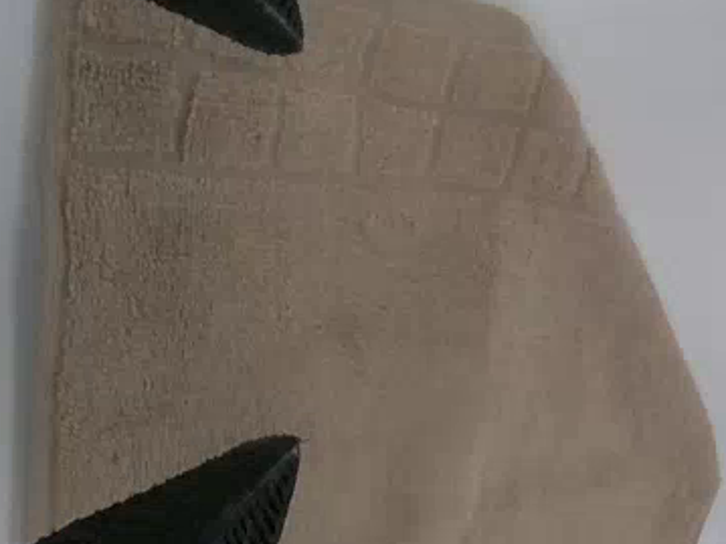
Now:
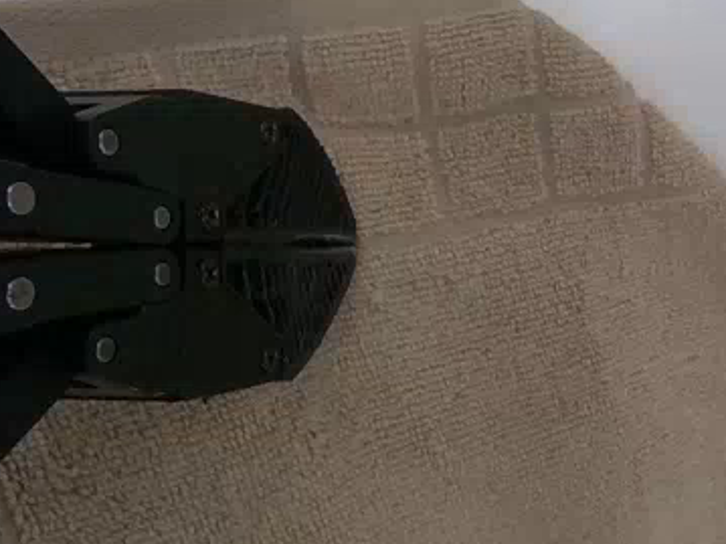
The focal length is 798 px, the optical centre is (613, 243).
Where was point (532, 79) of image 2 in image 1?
moved
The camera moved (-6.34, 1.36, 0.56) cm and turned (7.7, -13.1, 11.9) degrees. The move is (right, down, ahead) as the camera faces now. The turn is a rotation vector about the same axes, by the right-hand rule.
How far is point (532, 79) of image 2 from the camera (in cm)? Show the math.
Match in image 1: it moved, so can't triangulate
Estimated depth ~ 23.0 cm
